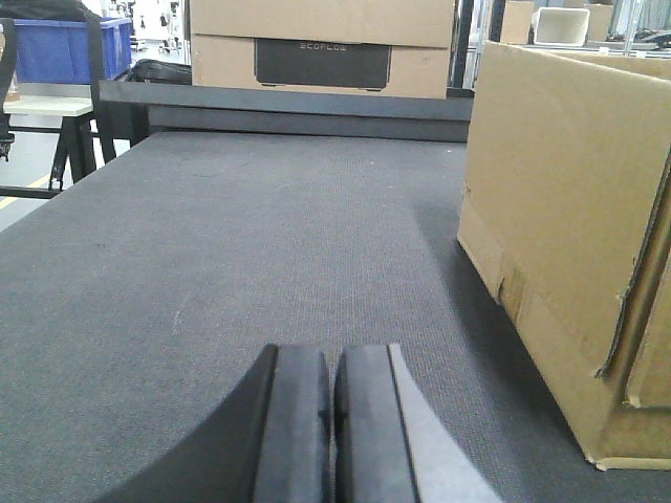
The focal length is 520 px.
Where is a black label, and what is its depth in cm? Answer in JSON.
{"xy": [324, 47], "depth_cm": 91.1}
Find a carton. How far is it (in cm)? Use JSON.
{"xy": [570, 220], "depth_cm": 29.5}
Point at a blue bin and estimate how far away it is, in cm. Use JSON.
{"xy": [78, 51], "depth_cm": 132.0}
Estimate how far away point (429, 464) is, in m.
0.070
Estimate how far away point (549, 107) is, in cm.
32.6
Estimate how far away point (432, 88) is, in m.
0.945
